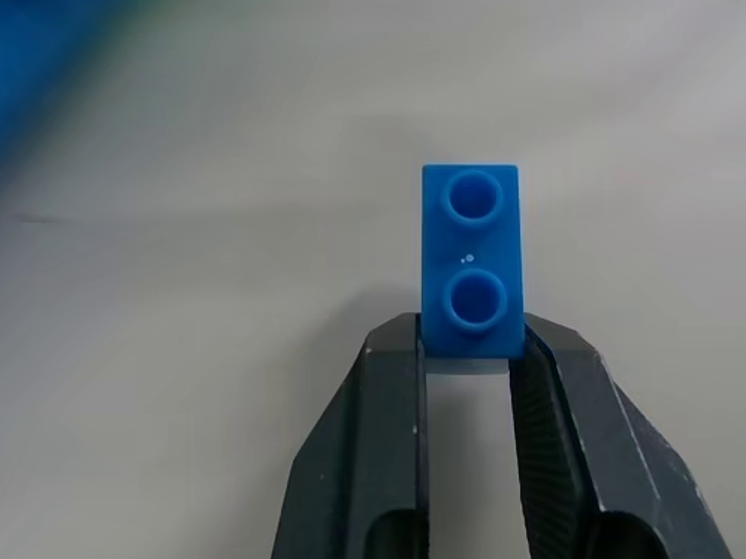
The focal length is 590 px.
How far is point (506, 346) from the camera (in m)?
0.09
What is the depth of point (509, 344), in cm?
8.6
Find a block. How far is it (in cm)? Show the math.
Position in the image: (473, 295)
Endpoints: (472, 165), (472, 357)
Span in the image = 357 - 165 = 192 px
Real span ~ 2.9 cm
Depth = focal length * real span / span in the image = 590 * 2.9 / 192 = 8.9 cm
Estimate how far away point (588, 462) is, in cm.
6.2
